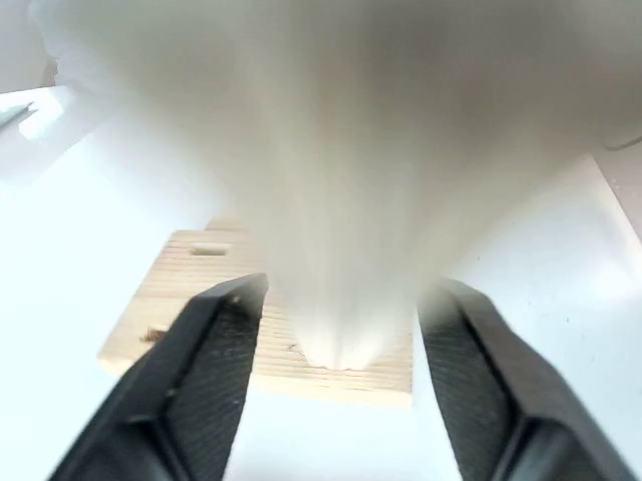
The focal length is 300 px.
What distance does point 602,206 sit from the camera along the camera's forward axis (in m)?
0.285

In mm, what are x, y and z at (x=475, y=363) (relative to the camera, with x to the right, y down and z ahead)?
(30, 21, 63)

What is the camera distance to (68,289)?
1.046 ft

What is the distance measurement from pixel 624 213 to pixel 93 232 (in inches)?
22.47

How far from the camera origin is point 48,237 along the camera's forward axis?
0.382 meters

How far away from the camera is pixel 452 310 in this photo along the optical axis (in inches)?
2.90

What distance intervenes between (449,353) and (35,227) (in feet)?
1.751

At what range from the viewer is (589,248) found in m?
0.260

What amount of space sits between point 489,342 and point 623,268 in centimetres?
27.2

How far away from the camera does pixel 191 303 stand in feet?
0.247

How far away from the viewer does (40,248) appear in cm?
37.0

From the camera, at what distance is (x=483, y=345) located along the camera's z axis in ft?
0.204

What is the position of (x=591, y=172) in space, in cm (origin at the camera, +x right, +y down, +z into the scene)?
(26.9, -9.1, 31.5)

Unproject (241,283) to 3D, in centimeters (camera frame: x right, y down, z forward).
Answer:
(-2.6, 0.6, 8.7)

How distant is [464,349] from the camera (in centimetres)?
6.7
